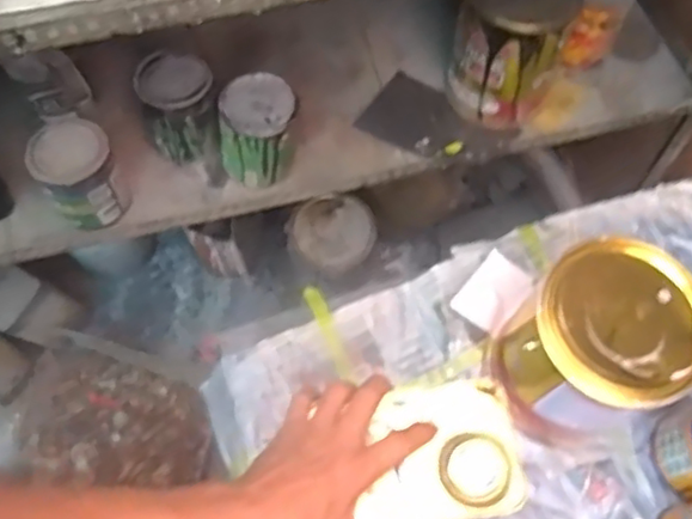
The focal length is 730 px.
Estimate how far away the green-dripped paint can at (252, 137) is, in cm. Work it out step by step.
Endpoints: (258, 71), (258, 188)
Real size ≈ 16.8 cm
Size in pixels = 188 − 71 = 117 px
Distance = focal length × real size / size in pixels = 730 × 16.8 / 117 = 104.8 cm
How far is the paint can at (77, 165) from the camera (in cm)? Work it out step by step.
Endpoints: (43, 123), (121, 218)
Real size ≈ 17.0 cm
Size in pixels = √((121 − 43)² + (218 − 123)²) = 123 px
Distance = focal length × real size / size in pixels = 730 × 17.0 / 123 = 100.9 cm
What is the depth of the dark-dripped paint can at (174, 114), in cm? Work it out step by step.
Endpoints: (175, 52), (175, 164)
Real size ≈ 16.4 cm
Size in pixels = 164 − 52 = 112 px
Distance = focal length × real size / size in pixels = 730 × 16.4 / 112 = 106.9 cm
